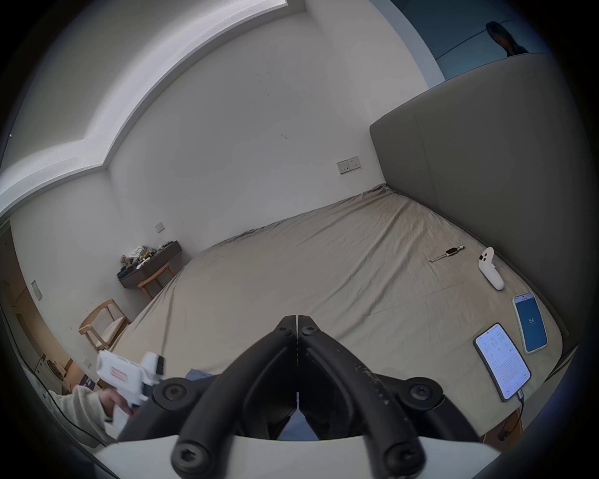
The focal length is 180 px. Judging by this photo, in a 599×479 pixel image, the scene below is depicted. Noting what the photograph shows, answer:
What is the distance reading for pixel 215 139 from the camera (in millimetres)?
1297

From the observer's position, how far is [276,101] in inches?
44.44

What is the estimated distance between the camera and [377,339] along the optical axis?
0.326m

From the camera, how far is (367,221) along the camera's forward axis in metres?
0.875

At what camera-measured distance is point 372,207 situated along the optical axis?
1.016 meters

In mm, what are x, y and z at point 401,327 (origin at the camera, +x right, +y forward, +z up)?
(227, 324, -195)

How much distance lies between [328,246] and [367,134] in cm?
100.6

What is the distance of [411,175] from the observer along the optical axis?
0.761 metres

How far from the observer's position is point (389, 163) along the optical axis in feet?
3.303

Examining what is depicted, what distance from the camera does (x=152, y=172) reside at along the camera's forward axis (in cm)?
147.2

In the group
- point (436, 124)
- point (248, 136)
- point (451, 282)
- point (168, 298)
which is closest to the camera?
point (451, 282)

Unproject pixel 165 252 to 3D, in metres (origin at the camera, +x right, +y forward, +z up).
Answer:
(-1.494, 1.619, -0.139)

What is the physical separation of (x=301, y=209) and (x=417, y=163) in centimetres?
99.8

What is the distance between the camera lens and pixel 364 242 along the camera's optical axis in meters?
0.706

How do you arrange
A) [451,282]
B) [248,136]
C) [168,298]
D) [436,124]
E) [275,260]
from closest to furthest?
1. [451,282]
2. [436,124]
3. [275,260]
4. [168,298]
5. [248,136]

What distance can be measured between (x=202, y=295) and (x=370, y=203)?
3.783 ft

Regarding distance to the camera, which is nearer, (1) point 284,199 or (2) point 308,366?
(2) point 308,366

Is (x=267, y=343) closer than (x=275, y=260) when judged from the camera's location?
Yes

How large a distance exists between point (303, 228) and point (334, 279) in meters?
0.616

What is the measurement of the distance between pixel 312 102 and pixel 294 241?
1.079 m

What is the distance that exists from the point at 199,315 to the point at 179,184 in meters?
1.460

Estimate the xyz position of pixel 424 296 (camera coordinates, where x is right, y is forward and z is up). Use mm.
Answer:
(312, 359, -142)

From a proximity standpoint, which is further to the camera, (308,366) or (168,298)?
(168,298)
